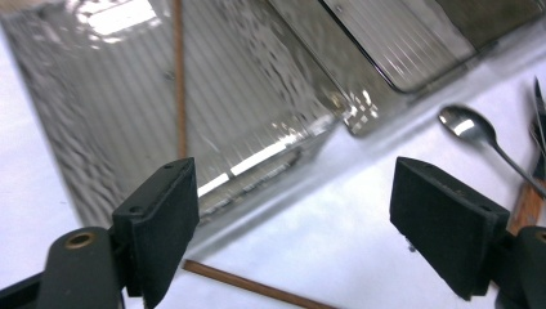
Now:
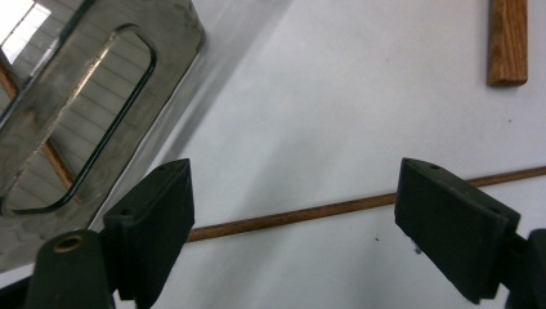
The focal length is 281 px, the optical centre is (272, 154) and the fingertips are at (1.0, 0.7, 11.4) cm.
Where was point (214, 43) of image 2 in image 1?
[320, 159]
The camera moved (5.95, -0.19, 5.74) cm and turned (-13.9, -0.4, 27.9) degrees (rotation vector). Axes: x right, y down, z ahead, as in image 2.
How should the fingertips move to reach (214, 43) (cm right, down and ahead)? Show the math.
In image 1: (320, 159)
Lens distortion: small
With the camera's turn undone = (320, 159) rotated by (13.9, 0.4, -27.9) degrees = (304, 68)
Parallax in x = 304 − 214 = 90 px
Pixels from centre = 304 − 272 = 32 px
Depth = (focal length × move right − pixels from centre × move ahead) / parallax = (281 × 5.95 − 32 × 5.74) / 90 = (1671.95 − 183.68) / 90 = 1488.27 / 90 = 16.5 cm
Right of the camera ≈ -3.5 cm
Down from the camera ≈ -6.7 cm
From the fingertips = (right, down, depth) − fingertips = (-3.5, -6.7, 16.5) − (1.0, 0.7, 11.4) = (-4.5, -7.4, 5.1) cm
Would the fingertips close on that exact spot? no
